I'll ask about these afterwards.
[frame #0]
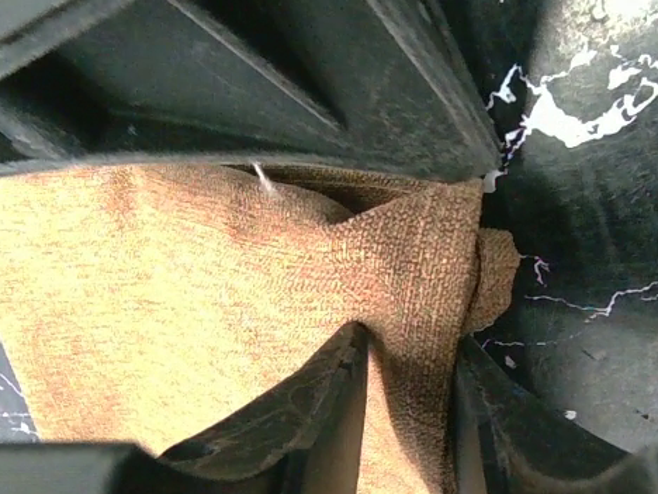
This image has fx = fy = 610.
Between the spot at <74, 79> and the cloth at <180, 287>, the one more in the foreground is the spot at <74, 79>.
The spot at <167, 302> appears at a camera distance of 215 millimeters.
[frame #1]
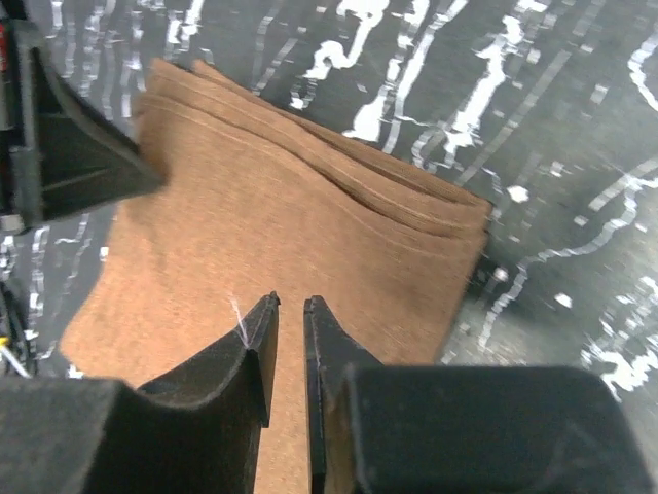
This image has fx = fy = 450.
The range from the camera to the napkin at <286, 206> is 256 millimeters.
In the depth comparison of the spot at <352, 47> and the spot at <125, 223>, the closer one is the spot at <352, 47>.
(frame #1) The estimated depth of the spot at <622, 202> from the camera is 177 millimeters.
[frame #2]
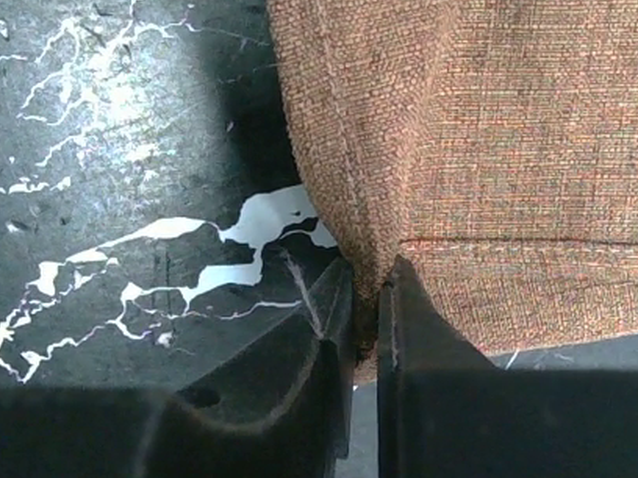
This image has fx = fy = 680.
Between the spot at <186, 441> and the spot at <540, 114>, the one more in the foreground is the spot at <186, 441>.
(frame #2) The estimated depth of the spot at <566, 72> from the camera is 131 millimeters.
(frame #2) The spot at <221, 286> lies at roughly 154 millimeters from the camera.
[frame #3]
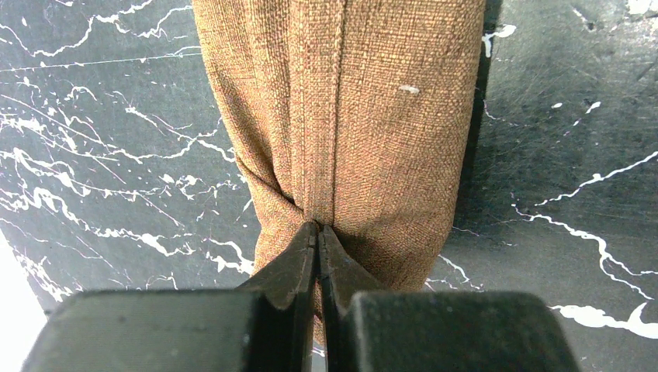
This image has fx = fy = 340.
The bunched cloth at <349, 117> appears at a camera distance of 112 millimeters.
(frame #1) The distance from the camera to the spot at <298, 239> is 254 millimeters.
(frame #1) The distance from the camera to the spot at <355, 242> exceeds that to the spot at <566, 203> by 50 millimeters.
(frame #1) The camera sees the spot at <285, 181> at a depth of 255 millimeters.
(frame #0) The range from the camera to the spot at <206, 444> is 79 millimeters.
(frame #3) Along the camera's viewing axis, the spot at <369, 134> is 113 millimeters out.
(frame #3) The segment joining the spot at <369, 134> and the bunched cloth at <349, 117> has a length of 9 millimeters.
